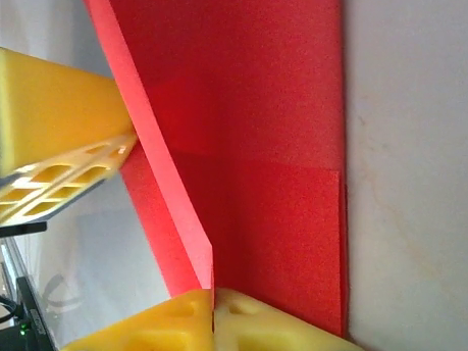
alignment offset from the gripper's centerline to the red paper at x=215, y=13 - Right by 0.0 centimeters and up by 6.3 centimeters
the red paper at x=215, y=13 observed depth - 8.1 centimeters
